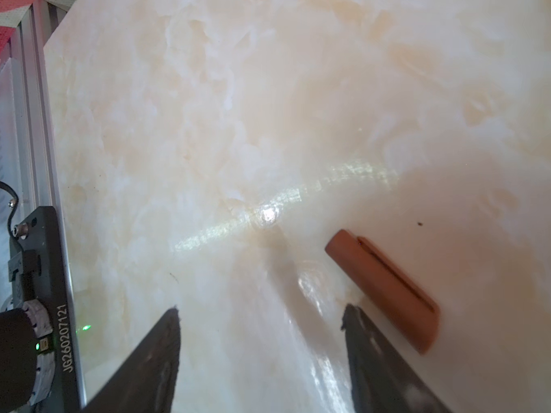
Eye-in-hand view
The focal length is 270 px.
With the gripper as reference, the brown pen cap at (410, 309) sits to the right.
